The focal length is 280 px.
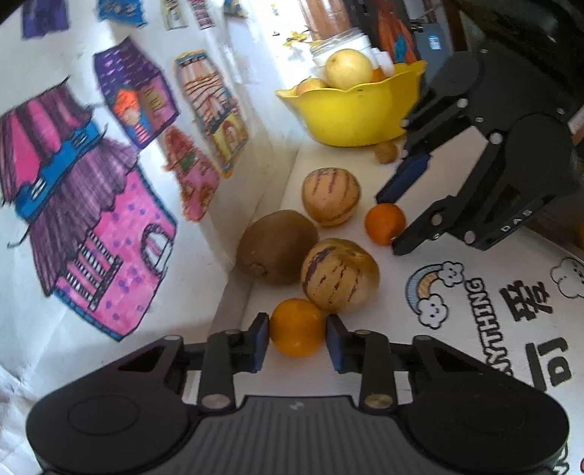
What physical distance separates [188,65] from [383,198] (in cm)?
18.2

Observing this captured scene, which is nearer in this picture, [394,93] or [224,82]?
[224,82]

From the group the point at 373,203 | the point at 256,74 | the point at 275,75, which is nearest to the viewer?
the point at 373,203

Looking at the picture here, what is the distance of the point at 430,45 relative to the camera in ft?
4.162

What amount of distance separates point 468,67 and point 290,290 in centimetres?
20.7

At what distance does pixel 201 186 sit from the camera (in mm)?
167

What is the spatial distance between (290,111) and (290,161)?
3.41 inches

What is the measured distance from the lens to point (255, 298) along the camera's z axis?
20.2 cm

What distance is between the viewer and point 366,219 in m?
0.210

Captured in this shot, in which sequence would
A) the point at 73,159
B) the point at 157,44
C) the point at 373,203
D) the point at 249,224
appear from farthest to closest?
the point at 373,203, the point at 249,224, the point at 157,44, the point at 73,159

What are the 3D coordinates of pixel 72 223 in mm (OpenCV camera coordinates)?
(-87, -7, 84)

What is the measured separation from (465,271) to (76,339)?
219 mm

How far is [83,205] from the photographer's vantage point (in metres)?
0.090

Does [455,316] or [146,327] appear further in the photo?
[455,316]

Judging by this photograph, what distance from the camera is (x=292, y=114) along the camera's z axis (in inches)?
15.55

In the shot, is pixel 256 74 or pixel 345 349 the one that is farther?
pixel 256 74

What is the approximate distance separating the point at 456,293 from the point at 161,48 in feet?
0.826

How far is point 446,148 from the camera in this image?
0.983 feet

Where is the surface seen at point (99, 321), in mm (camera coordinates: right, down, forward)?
(-78, 33, 89)

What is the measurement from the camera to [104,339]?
8.8cm

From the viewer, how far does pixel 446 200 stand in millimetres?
146

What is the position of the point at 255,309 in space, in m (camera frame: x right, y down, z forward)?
(-0.027, 0.051, 0.194)

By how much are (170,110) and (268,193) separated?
0.150m
